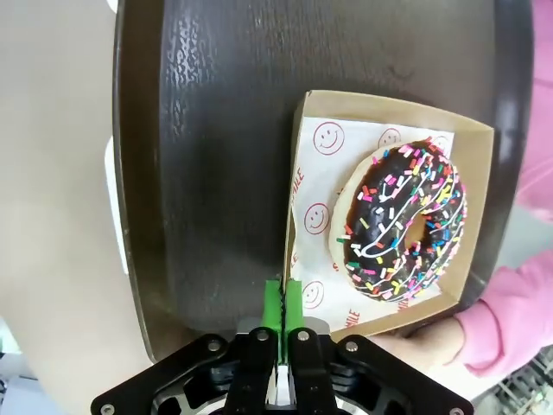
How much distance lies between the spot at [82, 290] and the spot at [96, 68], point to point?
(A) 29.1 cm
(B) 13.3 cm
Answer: (A) 29.1 cm
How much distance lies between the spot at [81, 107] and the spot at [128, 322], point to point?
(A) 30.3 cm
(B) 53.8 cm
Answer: (A) 30.3 cm
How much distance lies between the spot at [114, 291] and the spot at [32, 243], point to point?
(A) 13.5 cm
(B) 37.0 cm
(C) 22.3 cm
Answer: (A) 13.5 cm
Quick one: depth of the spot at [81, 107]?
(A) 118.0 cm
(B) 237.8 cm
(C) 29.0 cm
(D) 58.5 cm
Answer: (C) 29.0 cm
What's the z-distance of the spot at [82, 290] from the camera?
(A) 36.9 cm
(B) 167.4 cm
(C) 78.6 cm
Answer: (A) 36.9 cm
